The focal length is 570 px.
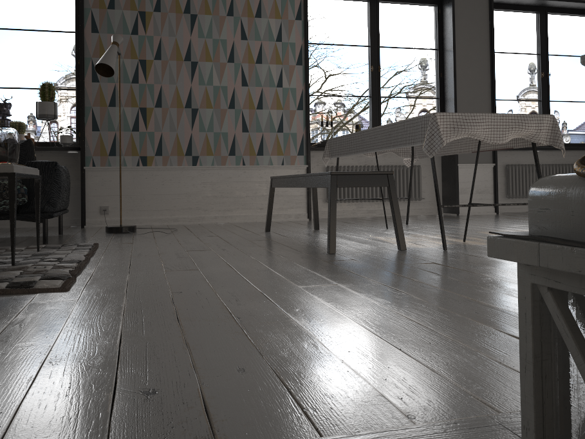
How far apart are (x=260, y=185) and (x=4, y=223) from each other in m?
2.59

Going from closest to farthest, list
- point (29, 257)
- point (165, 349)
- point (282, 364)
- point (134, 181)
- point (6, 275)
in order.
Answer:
point (282, 364) < point (165, 349) < point (6, 275) < point (29, 257) < point (134, 181)

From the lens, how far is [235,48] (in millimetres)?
5877

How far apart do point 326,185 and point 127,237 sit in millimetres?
1861

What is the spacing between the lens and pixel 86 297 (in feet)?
6.60

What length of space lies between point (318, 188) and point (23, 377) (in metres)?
5.42

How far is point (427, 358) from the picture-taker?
4.20 ft

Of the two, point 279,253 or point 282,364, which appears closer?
point 282,364

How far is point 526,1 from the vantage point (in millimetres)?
6821

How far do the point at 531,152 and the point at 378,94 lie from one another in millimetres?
2229

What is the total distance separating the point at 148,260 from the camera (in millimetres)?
3019

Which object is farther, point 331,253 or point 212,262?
point 331,253

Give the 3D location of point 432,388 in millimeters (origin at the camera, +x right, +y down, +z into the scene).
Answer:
(262, 316, 1105)

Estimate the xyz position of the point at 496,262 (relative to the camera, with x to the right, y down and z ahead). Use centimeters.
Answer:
(97, 20, 275)

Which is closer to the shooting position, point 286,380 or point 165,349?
point 286,380

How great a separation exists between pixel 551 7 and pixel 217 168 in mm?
4769

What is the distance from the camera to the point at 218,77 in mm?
5848

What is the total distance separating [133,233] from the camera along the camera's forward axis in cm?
468

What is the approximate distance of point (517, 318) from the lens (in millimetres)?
1623

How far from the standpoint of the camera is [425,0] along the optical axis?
6.63m

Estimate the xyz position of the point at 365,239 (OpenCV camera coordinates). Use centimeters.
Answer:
(51, 13, 399)

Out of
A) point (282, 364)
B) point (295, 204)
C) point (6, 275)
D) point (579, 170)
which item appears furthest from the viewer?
point (295, 204)

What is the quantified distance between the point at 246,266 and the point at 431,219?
3584 millimetres
